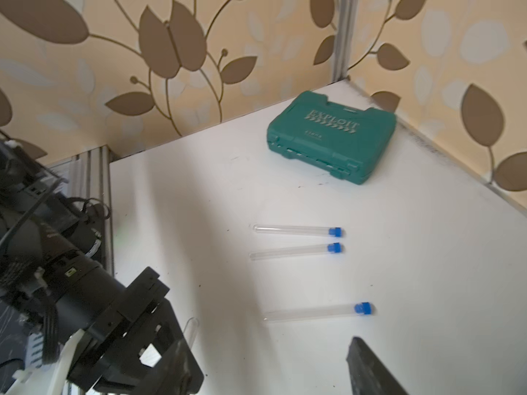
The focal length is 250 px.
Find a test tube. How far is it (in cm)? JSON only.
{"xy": [334, 247], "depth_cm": 43.2}
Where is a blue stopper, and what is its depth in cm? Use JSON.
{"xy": [363, 308], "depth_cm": 37.0}
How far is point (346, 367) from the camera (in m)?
0.331
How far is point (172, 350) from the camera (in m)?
0.086
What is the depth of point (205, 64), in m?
0.638
